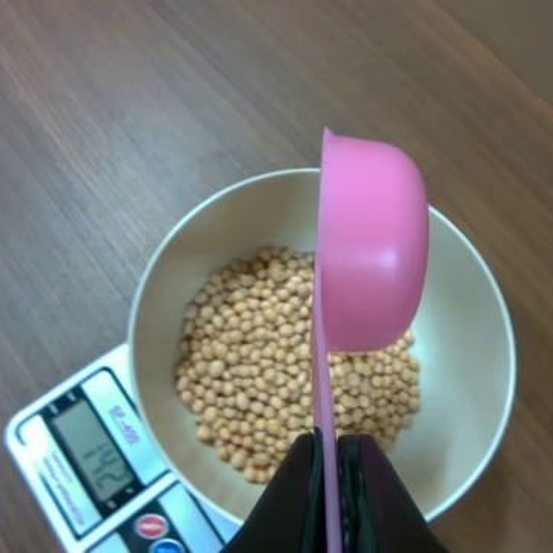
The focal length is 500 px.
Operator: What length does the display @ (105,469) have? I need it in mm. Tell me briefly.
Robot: The real-world length of the display @ (105,469) comes to approximately 50 millimetres.
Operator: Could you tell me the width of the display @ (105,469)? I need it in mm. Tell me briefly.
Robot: The true width of the display @ (105,469) is 20 millimetres.
